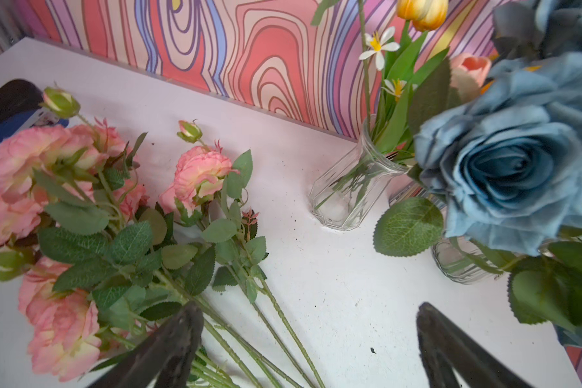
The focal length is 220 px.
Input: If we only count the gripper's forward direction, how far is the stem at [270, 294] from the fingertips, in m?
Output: Around 0.145 meters to go.
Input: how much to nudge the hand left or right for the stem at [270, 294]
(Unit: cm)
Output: 4.8 centimeters left, approximately.
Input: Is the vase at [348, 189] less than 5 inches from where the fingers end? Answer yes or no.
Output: no
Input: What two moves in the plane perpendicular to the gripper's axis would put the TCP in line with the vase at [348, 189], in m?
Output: Move the gripper 0.066 meters right and 0.062 meters down.
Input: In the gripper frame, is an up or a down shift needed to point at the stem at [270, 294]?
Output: In the gripper's frame, pointing straight at the stem at [270, 294] requires the gripper to move down.
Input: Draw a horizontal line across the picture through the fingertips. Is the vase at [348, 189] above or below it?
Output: In the picture, the vase at [348, 189] is above the fingertips.
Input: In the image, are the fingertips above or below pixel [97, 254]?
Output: In the image, the fingertips are below pixel [97, 254].
